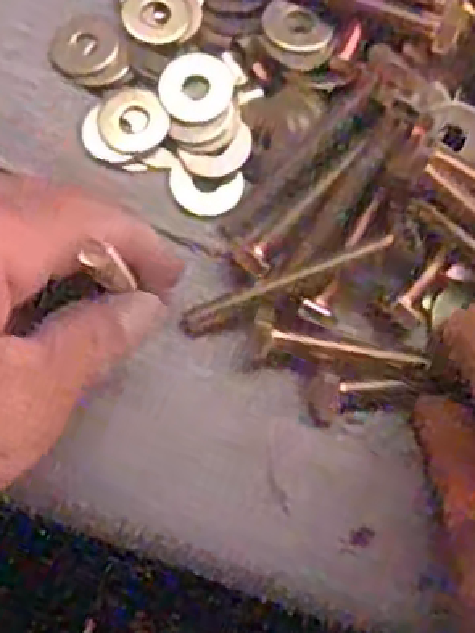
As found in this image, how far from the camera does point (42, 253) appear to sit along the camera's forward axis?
0.197m

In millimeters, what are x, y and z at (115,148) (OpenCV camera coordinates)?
(-36, -49, 271)

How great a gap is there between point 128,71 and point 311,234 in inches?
2.95

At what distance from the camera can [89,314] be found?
21.7cm

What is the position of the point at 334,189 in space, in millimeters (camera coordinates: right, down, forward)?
(25, -35, 257)

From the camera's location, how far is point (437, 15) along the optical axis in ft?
0.871

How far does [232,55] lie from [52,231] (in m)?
0.106

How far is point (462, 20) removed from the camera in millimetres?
265

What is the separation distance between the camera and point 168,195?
0.271 meters

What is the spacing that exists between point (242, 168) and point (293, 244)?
0.030 m

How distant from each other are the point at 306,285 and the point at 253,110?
56mm

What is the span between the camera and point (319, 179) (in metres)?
0.260

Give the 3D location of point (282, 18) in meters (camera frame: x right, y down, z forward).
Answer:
(0.013, -0.088, 0.275)

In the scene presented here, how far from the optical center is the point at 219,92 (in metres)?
0.271

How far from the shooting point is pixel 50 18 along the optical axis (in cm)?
28.1

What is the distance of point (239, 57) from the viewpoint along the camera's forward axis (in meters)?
0.278
